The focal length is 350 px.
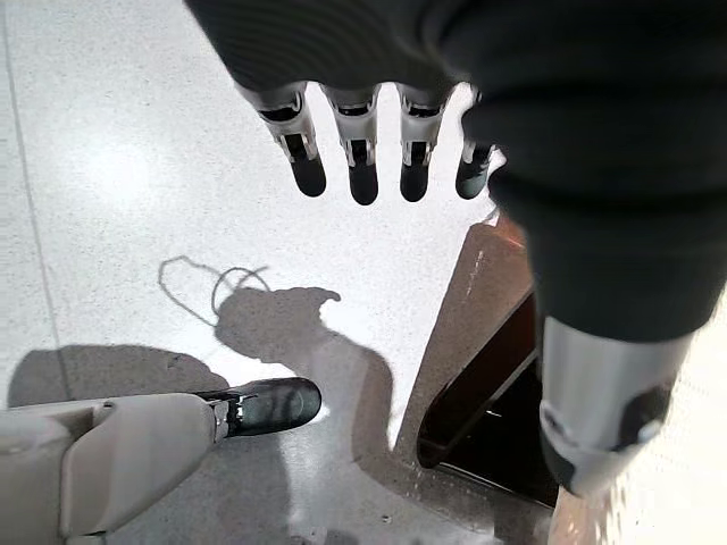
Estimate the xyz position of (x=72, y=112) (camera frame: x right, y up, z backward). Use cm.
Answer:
(-39.8, 24.0, -47.2)

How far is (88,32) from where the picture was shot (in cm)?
49.4

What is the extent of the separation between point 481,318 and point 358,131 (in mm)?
491

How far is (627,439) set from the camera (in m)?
0.079

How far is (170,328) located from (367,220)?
0.321 meters

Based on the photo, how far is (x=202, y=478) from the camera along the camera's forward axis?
0.460m

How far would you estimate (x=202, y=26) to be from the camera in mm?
69

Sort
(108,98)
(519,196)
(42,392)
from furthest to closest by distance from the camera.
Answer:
(108,98)
(42,392)
(519,196)

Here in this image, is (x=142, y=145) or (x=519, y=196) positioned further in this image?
(x=142, y=145)

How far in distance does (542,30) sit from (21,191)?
24.13 inches

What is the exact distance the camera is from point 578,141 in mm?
51

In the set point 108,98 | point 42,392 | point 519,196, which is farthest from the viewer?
point 108,98

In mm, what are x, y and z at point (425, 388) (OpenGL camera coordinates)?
(84, -148, -549)

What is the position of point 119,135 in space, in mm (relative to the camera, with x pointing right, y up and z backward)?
(-341, 214, -485)

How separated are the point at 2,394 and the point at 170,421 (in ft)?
1.063

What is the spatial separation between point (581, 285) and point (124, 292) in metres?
0.534

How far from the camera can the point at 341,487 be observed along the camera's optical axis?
1.633ft

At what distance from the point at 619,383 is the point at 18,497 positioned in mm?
230

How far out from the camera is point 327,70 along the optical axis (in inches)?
3.01

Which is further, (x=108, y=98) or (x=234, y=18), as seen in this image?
(x=108, y=98)

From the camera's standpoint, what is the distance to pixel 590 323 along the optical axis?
0.066 m

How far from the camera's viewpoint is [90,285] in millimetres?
450
